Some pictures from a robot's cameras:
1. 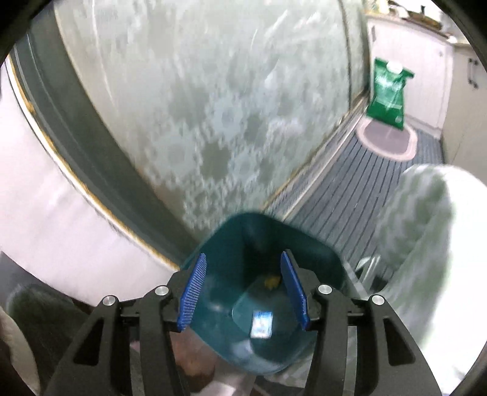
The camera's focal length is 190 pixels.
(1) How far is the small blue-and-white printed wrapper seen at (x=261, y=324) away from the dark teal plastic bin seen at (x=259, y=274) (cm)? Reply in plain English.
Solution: About 14.7 centimeters.
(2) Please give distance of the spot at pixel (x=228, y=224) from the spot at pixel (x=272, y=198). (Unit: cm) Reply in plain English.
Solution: About 22.7 centimeters.
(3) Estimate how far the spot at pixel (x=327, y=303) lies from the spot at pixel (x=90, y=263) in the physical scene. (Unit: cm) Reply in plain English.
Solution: Straight line: 25.5 centimeters.
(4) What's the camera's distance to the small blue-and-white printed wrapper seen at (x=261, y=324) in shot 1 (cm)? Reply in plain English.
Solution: I'd estimate 41.3 centimeters.
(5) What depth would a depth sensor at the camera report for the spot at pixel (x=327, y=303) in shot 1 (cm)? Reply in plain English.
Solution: 6.4 centimeters or so.
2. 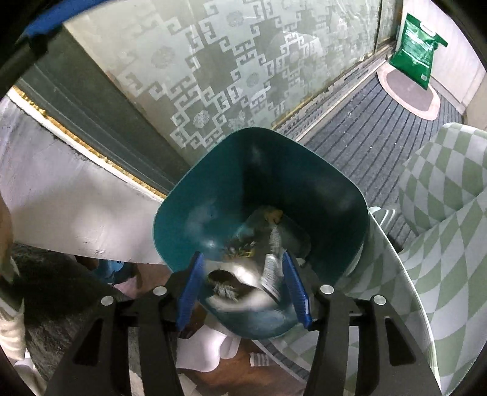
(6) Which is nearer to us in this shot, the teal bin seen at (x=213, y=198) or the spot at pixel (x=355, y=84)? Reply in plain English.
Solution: Looks like the teal bin seen at (x=213, y=198).
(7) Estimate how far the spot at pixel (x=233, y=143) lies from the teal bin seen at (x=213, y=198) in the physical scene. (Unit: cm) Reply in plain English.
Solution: roughly 10.5 centimeters
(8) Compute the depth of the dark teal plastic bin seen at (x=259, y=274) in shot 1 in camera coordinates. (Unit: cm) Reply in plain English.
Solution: Somewhere near 50.5 centimeters.
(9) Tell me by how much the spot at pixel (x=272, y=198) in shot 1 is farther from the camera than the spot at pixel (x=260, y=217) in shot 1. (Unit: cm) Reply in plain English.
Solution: By about 19.6 centimeters.
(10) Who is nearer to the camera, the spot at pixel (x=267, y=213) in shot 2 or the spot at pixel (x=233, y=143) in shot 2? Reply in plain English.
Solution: The spot at pixel (x=233, y=143) in shot 2.
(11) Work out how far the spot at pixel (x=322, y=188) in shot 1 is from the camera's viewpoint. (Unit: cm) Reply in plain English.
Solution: Looks like 66.3 centimeters.
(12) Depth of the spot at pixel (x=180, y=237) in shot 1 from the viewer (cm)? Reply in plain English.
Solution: About 32.4 centimeters from the camera.
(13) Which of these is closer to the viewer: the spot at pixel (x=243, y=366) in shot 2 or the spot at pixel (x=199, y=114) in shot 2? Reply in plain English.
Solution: The spot at pixel (x=199, y=114) in shot 2 is closer.
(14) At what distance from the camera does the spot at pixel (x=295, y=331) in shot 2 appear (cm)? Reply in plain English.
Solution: The depth is 15.8 centimeters.
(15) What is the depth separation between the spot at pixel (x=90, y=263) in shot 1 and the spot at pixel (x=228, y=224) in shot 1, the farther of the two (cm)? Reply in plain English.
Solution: Looks like 15.4 centimeters.
